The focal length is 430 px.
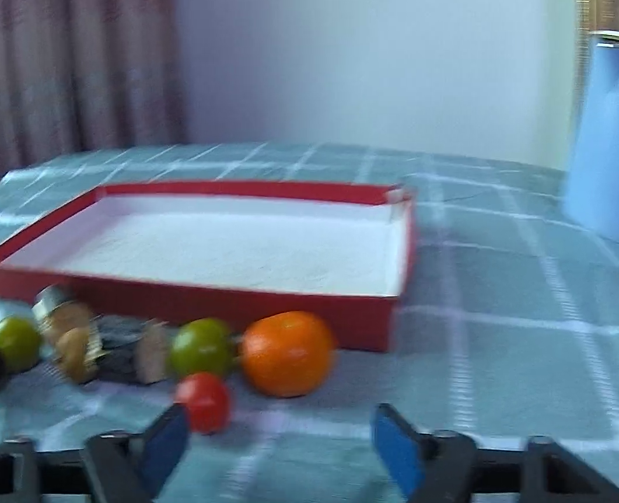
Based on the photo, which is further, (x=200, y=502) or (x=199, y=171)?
(x=199, y=171)

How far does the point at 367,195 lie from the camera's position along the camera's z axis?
396mm

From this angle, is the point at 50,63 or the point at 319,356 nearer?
the point at 319,356

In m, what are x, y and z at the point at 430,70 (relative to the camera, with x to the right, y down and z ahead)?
(0.325, -0.487, 1.067)

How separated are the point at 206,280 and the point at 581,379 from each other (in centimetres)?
25.6

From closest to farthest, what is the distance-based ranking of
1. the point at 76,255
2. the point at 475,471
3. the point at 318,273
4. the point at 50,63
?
the point at 475,471 < the point at 318,273 < the point at 76,255 < the point at 50,63

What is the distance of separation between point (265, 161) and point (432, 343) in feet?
1.492

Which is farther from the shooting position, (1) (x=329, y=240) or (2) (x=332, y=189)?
(2) (x=332, y=189)

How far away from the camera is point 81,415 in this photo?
0.182m

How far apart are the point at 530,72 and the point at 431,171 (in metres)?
0.631

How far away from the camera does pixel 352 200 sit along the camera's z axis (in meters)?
0.399

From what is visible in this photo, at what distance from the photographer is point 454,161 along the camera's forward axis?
2.134ft

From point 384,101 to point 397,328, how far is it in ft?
3.377

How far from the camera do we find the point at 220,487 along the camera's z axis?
0.486 ft

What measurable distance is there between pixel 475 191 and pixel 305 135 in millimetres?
865

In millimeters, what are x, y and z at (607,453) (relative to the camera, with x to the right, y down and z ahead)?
(146, 90, 157)

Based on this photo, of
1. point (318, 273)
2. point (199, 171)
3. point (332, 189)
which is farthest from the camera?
point (199, 171)

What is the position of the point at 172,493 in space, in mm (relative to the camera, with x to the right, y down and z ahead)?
(-53, 93, 144)

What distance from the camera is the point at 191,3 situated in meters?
1.265

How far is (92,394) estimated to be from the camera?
19.9 centimetres

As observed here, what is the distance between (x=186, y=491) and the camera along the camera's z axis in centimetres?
14.6

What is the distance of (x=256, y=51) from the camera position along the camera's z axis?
1.256 meters

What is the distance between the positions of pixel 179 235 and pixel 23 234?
0.146m
